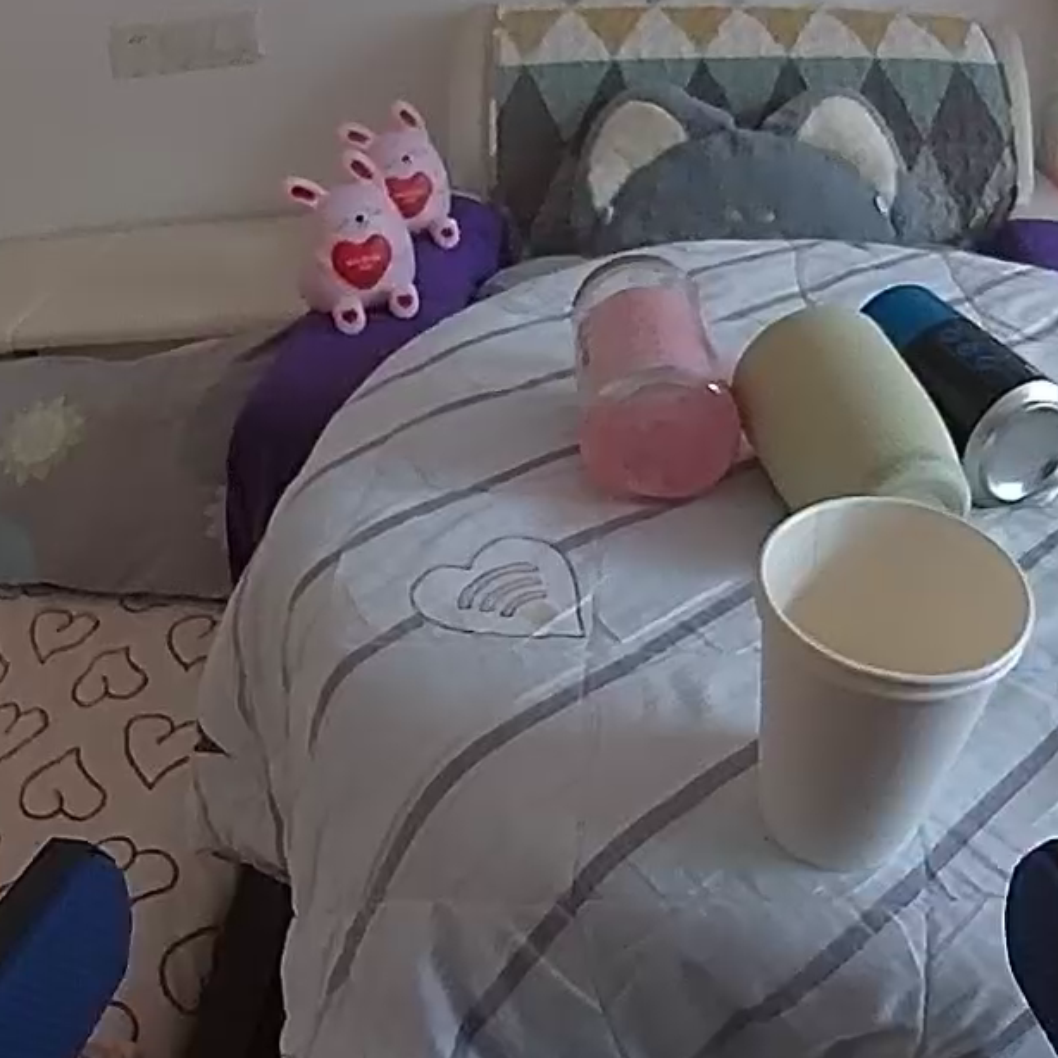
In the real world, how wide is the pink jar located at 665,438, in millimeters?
The pink jar located at 665,438: about 59 mm.
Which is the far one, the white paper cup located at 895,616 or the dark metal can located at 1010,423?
Looks like the dark metal can.
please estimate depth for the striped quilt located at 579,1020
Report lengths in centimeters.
It's 32.1 cm away.
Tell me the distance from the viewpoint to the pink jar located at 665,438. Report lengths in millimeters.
About 442 mm.
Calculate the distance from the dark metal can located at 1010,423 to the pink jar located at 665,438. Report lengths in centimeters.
Straight line: 14.9 cm.
